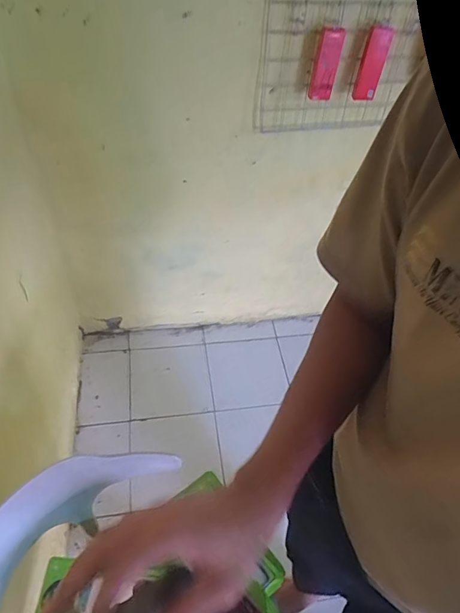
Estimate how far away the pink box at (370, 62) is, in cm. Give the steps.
Endpoints: (383, 25), (361, 101)
Physical size ~ 19.5 cm
Size in pixels = sqrt((383 - 361)**2 + (101 - 25)**2) = 79 px
Focal length ~ 430 px
Depth = focal length * physical size / size in pixels = 430 * 19.5 / 79 = 106.1 cm
